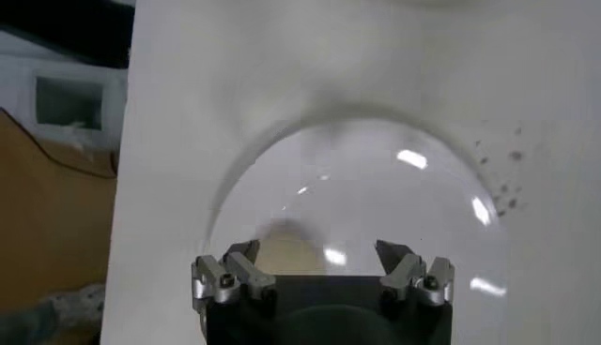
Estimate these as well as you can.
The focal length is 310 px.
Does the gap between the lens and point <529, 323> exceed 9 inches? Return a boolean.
true

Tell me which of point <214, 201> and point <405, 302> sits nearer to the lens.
point <405, 302>

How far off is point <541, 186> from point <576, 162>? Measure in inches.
2.0

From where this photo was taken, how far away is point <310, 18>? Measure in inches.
13.5

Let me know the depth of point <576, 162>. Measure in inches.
14.1

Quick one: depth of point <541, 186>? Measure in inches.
14.0

